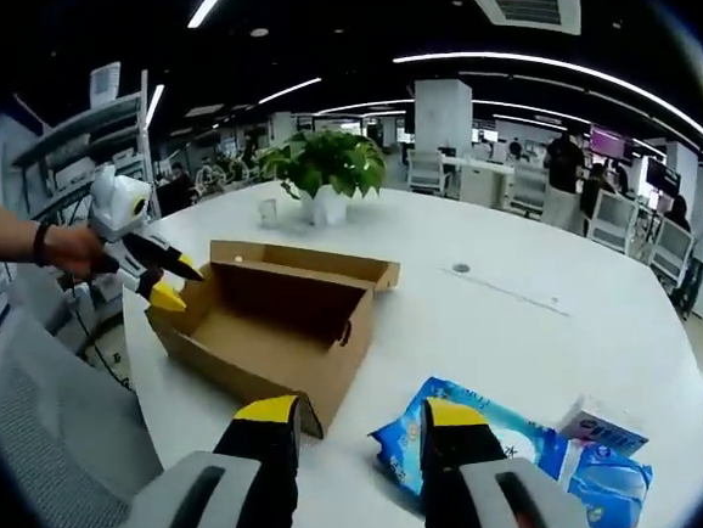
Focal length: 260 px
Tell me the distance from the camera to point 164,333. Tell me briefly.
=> About 26.9 centimetres from the camera.
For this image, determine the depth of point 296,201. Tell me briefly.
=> Around 111.6 centimetres.
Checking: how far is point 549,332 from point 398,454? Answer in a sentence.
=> I'd say 31.8 centimetres.
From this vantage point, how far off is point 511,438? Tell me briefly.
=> 15.5 centimetres.
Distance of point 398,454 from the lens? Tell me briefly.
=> Estimated at 16.2 centimetres.
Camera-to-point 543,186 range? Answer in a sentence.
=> Point 543,186 sits about 219.4 centimetres away.
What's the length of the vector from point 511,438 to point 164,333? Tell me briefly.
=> About 41.4 centimetres, straight-line.
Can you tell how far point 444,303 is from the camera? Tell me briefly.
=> Roughly 40.5 centimetres.
